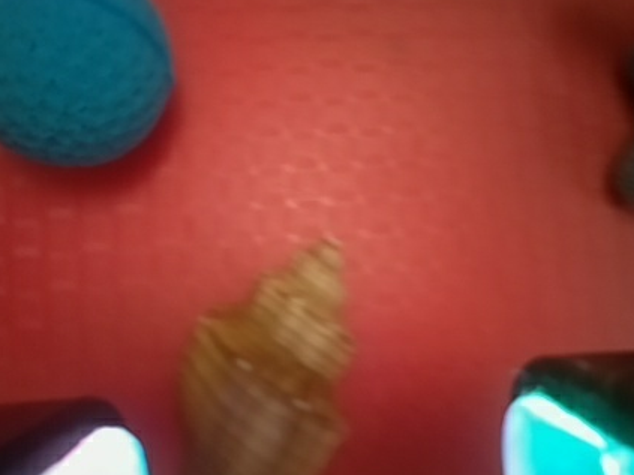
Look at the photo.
Pixel (450, 35) is at a depth of twelve centimetres.
The image puts pixel (9, 399) at a depth of eleven centimetres.
The actual distance between pixel (9, 399) and pixel (197, 249) is close to five centimetres.
The distance separating pixel (633, 279) and pixel (514, 319) is roughly three centimetres.
From the lens, pixel (197, 249) is about eleven centimetres away.
Relative to the camera, pixel (358, 75) sits at a depth of twelve centimetres.
